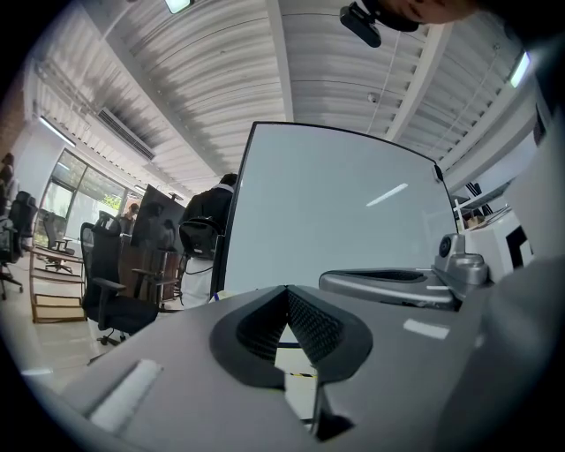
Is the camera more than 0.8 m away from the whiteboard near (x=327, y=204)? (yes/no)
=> no
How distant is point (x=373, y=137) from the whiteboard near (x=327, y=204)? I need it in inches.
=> 19.9
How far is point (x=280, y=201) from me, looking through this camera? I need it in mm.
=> 434
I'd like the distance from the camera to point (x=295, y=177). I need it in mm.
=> 460
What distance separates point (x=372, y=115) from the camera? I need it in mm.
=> 1278
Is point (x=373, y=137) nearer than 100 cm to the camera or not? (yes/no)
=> yes
